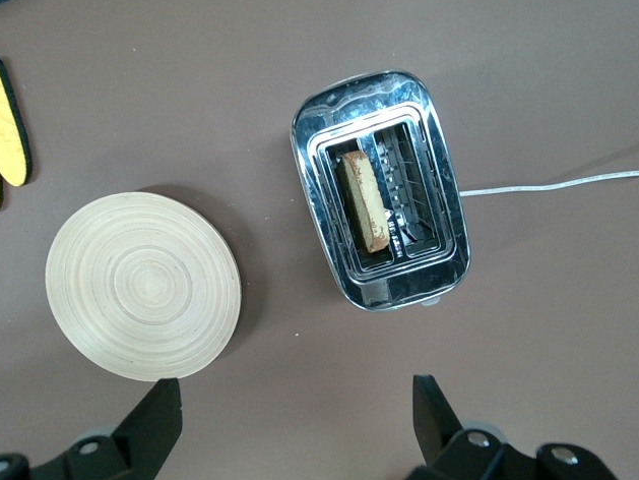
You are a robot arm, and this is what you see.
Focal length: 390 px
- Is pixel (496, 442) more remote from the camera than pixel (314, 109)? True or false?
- false
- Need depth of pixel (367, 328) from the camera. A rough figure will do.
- around 64 centimetres
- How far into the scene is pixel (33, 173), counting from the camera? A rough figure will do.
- around 61 centimetres
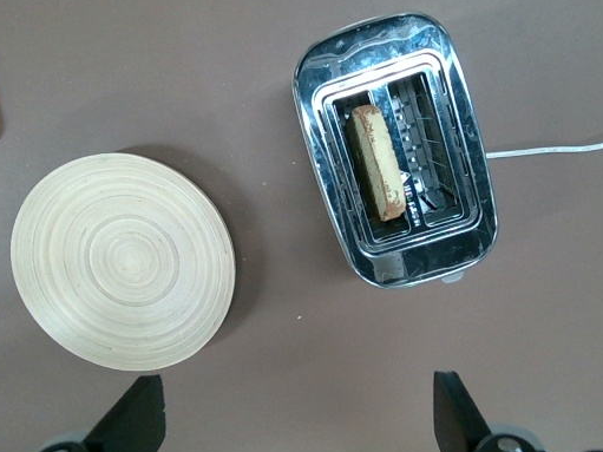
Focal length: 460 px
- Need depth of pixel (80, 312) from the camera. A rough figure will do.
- around 66 centimetres
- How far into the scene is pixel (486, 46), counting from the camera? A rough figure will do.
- around 55 centimetres
